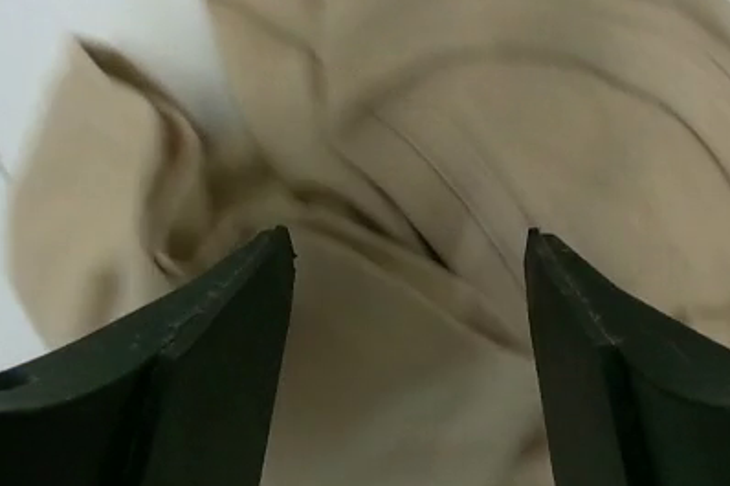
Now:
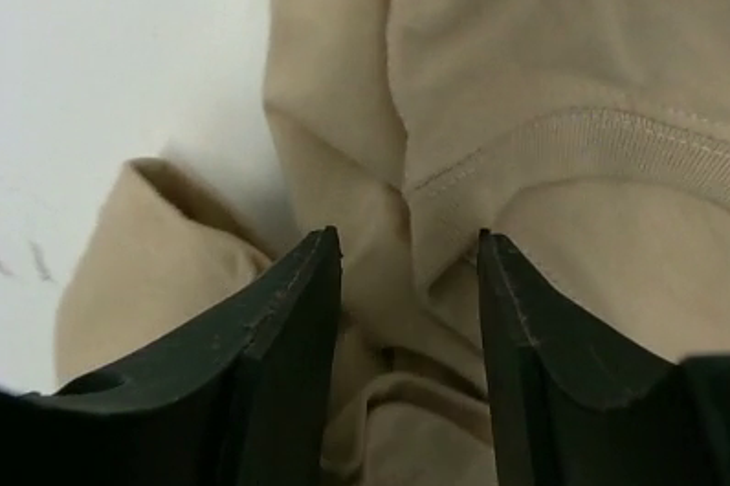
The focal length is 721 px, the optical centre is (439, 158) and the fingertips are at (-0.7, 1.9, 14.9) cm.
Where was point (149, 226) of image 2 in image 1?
[94, 118]
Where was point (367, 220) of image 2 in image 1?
[289, 85]
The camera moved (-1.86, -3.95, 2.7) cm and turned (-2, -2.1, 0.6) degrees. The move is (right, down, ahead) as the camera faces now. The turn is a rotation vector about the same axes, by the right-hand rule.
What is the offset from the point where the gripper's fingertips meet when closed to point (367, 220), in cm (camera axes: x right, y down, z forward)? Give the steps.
Same point in image 1: (289, 85)
Lens distortion: small
Corrected for the turn = (289, 85) rotated by (2, 2.1, -0.6) degrees = (315, 62)
Shift in y = 62 - 220 = -158 px
Pixels from centre = 62 - 158 = -96 px
Depth = (focal length * move down - pixels from centre * move ahead) / shift = (721 * (-3.95) - (-96) * 2.7) / (-158) = (-2847.95 - (-259.2)) / (-158) = -2588.75 / (-158) = 16.4 cm
Right of the camera = (x - centre x) * depth / focal length = (367 - 439) * 16.4 / 721 = -1.6 cm
Down from the camera = (y - centre y) * depth / focal length = (220 - 158) * 16.4 / 721 = 1.4 cm
Offset = (right, down, depth) - fingertips = (-1.6, 1.4, 16.4) - (-0.7, 1.9, 14.9) = (-0.9, -0.5, 1.5) cm
Between the fingers? maybe
